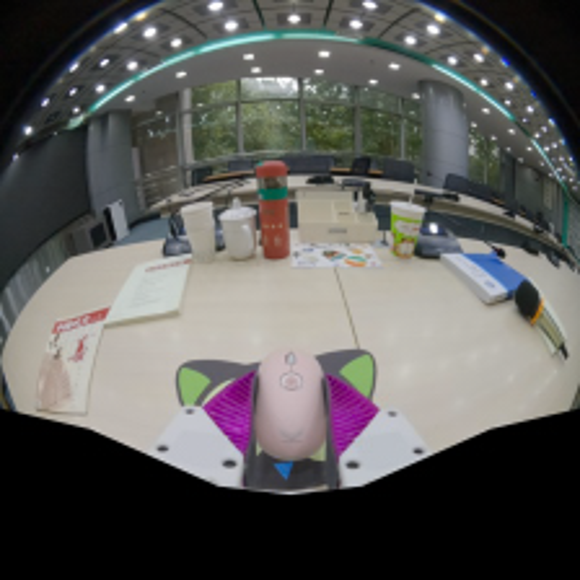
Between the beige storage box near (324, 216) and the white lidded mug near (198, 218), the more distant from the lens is the beige storage box.
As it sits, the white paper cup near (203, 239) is 8.0 cm tall.
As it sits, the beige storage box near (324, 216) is 11.2 cm tall.
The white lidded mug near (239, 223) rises 11.3 cm from the tabletop.
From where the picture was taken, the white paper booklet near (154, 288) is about 42.2 cm away.
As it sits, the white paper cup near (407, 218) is 13.2 cm tall.
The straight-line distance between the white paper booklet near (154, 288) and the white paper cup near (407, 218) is 57.5 cm.
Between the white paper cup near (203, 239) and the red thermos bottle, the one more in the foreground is the red thermos bottle.
